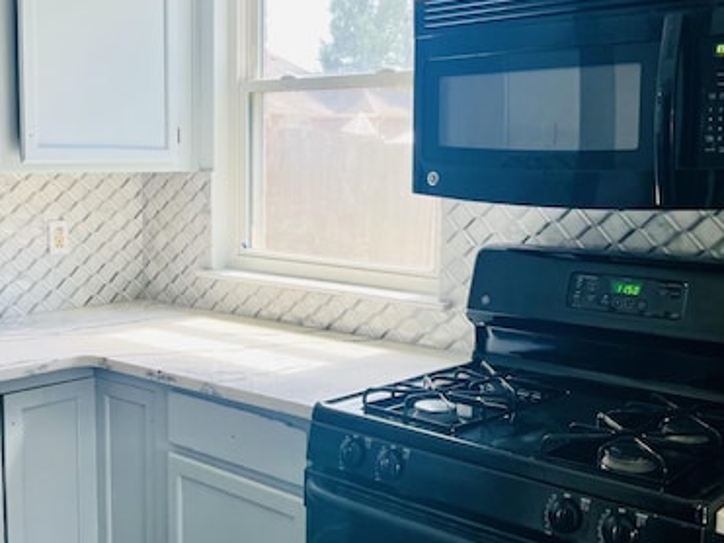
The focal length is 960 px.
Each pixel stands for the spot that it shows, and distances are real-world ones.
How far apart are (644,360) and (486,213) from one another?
0.55 metres

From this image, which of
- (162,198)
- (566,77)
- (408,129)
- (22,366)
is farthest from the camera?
(162,198)

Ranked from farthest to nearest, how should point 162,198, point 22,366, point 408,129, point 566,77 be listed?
point 162,198
point 408,129
point 22,366
point 566,77

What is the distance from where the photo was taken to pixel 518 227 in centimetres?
224

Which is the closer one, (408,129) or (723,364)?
(723,364)

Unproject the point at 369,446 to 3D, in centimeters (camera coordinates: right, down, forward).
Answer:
(1, 30, 168)

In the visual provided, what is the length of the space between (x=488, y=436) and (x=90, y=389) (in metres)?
1.21

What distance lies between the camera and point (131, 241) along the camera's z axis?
3.15 metres

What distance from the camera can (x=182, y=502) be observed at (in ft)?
7.29

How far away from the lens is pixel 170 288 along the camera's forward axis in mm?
3113

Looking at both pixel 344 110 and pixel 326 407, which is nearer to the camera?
pixel 326 407

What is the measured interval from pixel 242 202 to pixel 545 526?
5.87ft

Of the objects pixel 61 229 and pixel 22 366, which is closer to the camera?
pixel 22 366

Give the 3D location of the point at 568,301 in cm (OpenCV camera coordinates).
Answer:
(43, 6, 202)

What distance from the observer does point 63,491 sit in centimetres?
238

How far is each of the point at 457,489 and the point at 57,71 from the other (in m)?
1.61

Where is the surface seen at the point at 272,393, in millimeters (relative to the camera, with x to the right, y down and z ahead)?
(-183, 247, 1937)

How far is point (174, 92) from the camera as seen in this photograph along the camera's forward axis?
284 centimetres

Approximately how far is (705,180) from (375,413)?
68 cm

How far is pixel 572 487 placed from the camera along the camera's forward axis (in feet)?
4.70

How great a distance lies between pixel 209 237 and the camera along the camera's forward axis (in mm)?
2987

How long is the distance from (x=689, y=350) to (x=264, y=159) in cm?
153

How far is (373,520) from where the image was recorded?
65.4 inches
